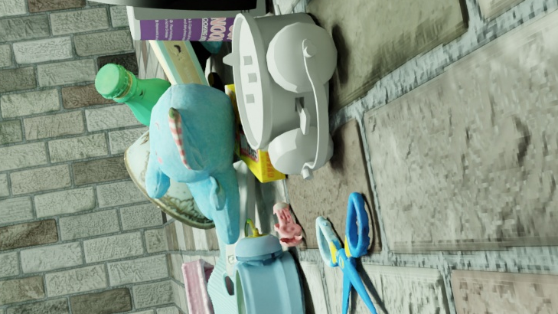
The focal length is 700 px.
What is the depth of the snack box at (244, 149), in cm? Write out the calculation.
Opposite edges: (226, 85), (280, 180)
Actual size across the line of sight ≈ 11.5 cm
Size in pixels = √((280 − 226)² + (180 − 85)²) = 109 px
Distance = focal length × actual size / size in pixels = 700 × 11.5 / 109 = 73.9 cm
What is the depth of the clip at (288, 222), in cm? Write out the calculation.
Opposite edges: (277, 202), (296, 246)
Actual size across the line of sight ≈ 4.6 cm
Size in pixels = √((296 − 277)² + (246 − 202)²) = 48 px
Distance = focal length × actual size / size in pixels = 700 × 4.6 / 48 = 67.1 cm
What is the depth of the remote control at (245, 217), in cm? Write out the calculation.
Opposite edges: (243, 162), (232, 277)
Actual size across the line of sight ≈ 13.5 cm
Size in pixels = √((243 − 232)² + (277 − 162)²) = 116 px
Distance = focal length × actual size / size in pixels = 700 × 13.5 / 116 = 81.5 cm
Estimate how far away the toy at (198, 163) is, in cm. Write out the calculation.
Opposite edges: (221, 91), (221, 243)
Actual size across the line of sight ≈ 16.4 cm
Size in pixels = 243 − 91 = 152 px
Distance = focal length × actual size / size in pixels = 700 × 16.4 / 152 = 75.5 cm
